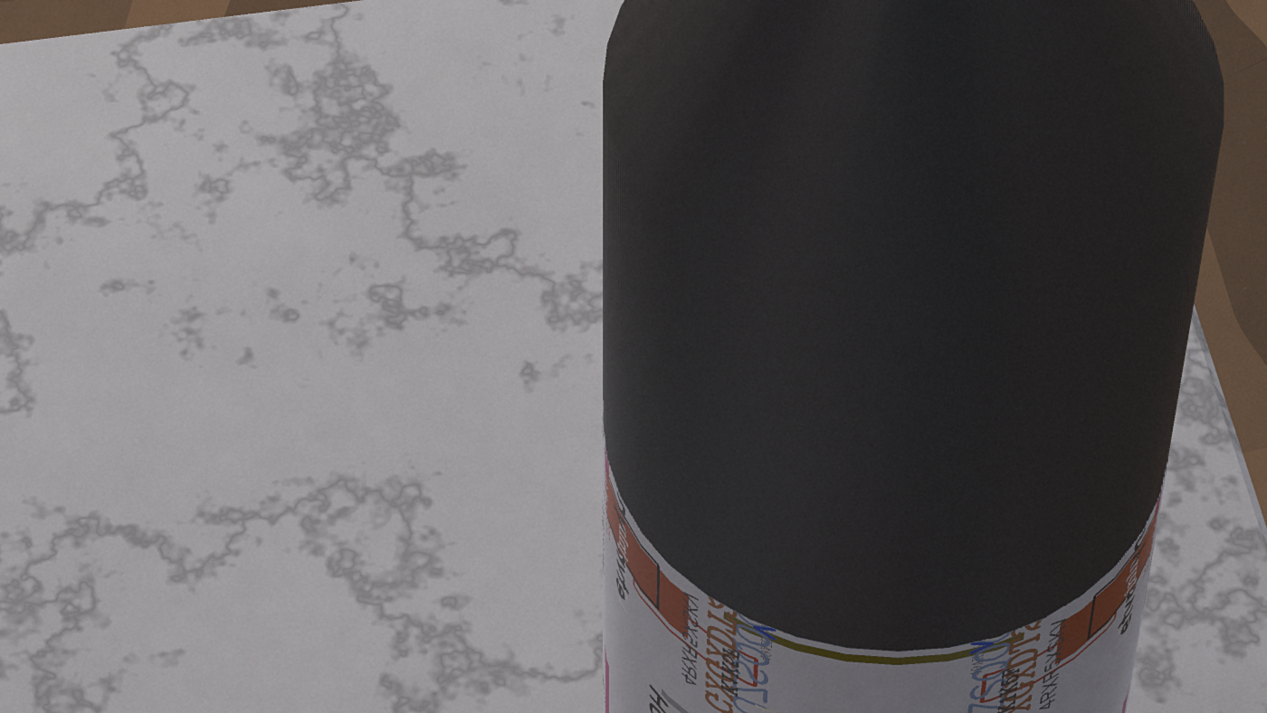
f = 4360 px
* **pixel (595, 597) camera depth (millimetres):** 845
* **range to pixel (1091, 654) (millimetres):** 675
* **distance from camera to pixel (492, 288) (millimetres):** 893
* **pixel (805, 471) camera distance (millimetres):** 619
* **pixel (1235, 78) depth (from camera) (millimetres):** 1803
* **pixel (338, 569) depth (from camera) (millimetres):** 849
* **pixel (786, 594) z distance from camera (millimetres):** 644
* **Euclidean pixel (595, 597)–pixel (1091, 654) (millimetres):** 188
